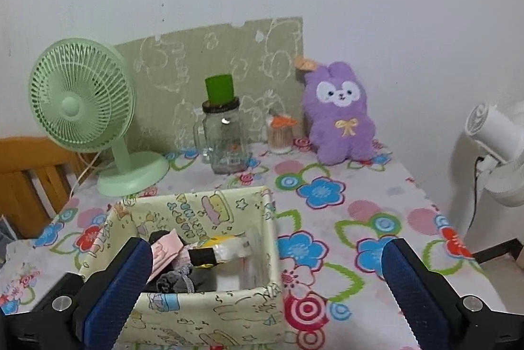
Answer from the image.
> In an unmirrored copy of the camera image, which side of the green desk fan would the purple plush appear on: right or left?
right
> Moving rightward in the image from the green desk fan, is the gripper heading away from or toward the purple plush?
toward
